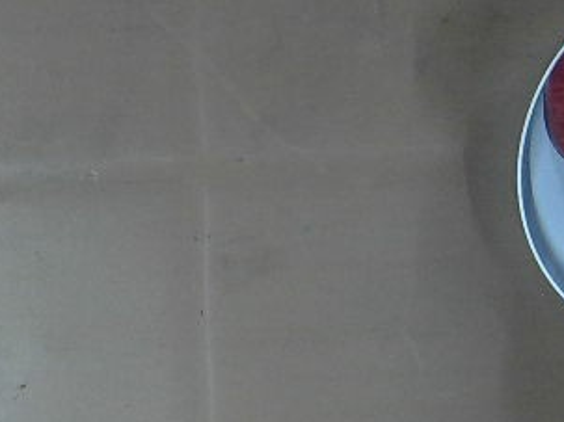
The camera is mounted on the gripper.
### How far does the camera sit from the point at (99, 380)? Answer in a sentence.
The range from the camera to the point at (99, 380) is 43.1 cm.

### Please tell me the depth of the point at (384, 329) as seen from the camera. Answer in a sentence.
In this image, the depth of the point at (384, 329) is roughly 44.8 cm.

### Say the depth of the point at (468, 13). Answer in a sentence.
The camera is separated from the point at (468, 13) by 43.9 cm.

### distance camera the point at (531, 417)
Answer in a sentence.
By my estimate, the point at (531, 417) is 46.3 cm from the camera.

### Is the point at (49, 272) at less than 30 cm from the camera? Return a boolean.
False

### At what distance from the camera does the point at (226, 52) appear? Answer in a sentence.
The z-distance from the camera to the point at (226, 52) is 42.6 cm.

### Need depth of the point at (248, 305) from the camera. Answer in a sentence.
From the lens, the point at (248, 305) is about 43.8 cm away.

